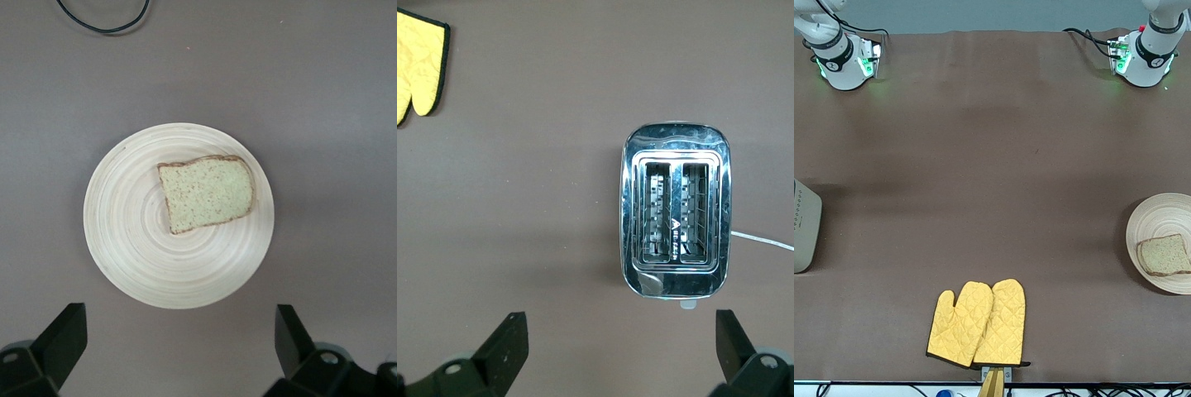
Question: Estimate how far from the lens the toaster at (676, 211) is.
A) 44.5 centimeters B) 29.6 centimeters
Answer: A)

Question: Which way to the toaster at (676, 211) from the tool tip, left or right?
A) right B) left
Answer: A)

Question: Which direction, up or down in its own view, must the hand go to point right at the toaster at (676, 211)?
A) down B) up
Answer: B)

